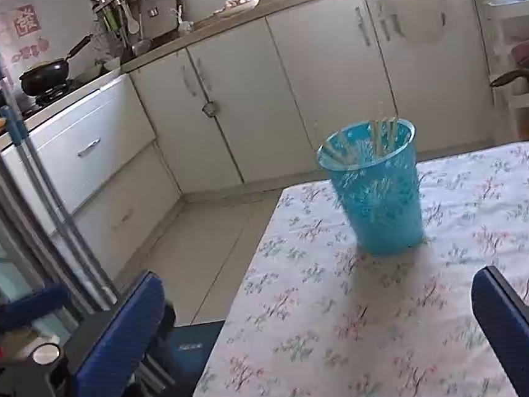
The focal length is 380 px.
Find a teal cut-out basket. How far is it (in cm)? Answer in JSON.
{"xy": [374, 184], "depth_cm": 45.4}
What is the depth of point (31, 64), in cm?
153.1
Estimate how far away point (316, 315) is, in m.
0.463
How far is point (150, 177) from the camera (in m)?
1.640
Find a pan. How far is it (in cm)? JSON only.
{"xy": [39, 78], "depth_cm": 133.0}
